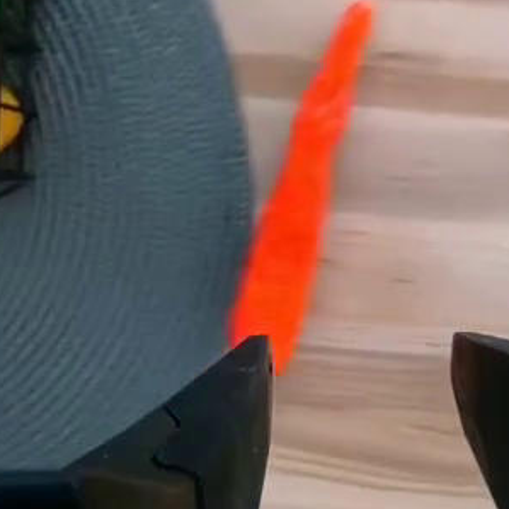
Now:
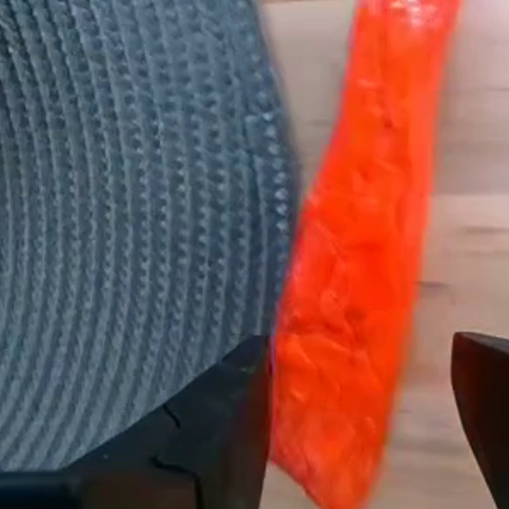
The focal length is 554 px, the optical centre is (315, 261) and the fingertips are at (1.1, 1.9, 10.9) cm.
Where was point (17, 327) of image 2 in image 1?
[56, 277]
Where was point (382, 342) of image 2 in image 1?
[298, 289]
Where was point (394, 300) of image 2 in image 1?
[306, 268]
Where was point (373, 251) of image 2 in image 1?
[296, 240]
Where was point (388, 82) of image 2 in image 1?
[311, 155]
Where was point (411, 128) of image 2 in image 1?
[320, 180]
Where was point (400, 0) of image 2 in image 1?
[320, 114]
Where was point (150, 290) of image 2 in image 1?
[155, 255]
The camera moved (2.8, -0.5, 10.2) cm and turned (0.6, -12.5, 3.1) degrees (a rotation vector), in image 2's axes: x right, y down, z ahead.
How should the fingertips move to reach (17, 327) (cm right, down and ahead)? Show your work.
Same point in image 1: (56, 277)
Lens distortion: small
With the camera's turn undone = (56, 277) rotated by (-0.6, 12.5, -3.1) degrees = (193, 291)
Disparity in x = 193 − 17 = 176 px
Pixels from centre = 193 − 315 = -122 px
Depth = (focal length × move right − pixels from centre × move ahead) ÷ disparity = (554 × 2.8 − (-122) × 10.2) ÷ 176 = (1551.2 − (-1244.4)) ÷ 176 = 2795.6 ÷ 176 = 15.9 cm
Right of the camera = (x − centre x) × depth ÷ focal length = (17 − 315) × 15.9 ÷ 554 = -8.6 cm
Down from the camera = (y − centre y) × depth ÷ focal length = (327 − 261) × 15.9 ÷ 554 = 1.9 cm
Offset = (right, down, depth) − fingertips = (-8.6, 1.9, 15.9) − (1.1, 1.9, 10.9) = (-9.7, 0.0, 5.0) cm
Between the fingers? no
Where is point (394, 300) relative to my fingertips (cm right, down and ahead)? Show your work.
Same point in image 1: (306, 268)
Lens distortion: small
With the camera's turn undone = (306, 268) rotated by (-0.6, 12.5, -3.1) degrees = (429, 271)
Disparity in x = 429 − 394 = 35 px
Pixels from centre = 429 − 315 = 114 px
Depth = (focal length × move right − pixels from centre × move ahead) ÷ disparity = (554 × 2.8 − 114 × 10.2) ÷ 35 = (1551.2 − 1162.8) ÷ 35 = 388.4 ÷ 35 = 11.1 cm
Right of the camera = (x − centre x) × depth ÷ focal length = (394 − 315) × 11.1 ÷ 554 = 1.6 cm
Down from the camera = (y − centre y) × depth ÷ focal length = (300 − 261) × 11.1 ÷ 554 = 0.8 cm
Offset = (right, down, depth) − fingertips = (1.6, 0.8, 11.1) − (1.1, 1.9, 10.9) = (0.5, -1.1, 0.2) cm
Between the fingers? maybe
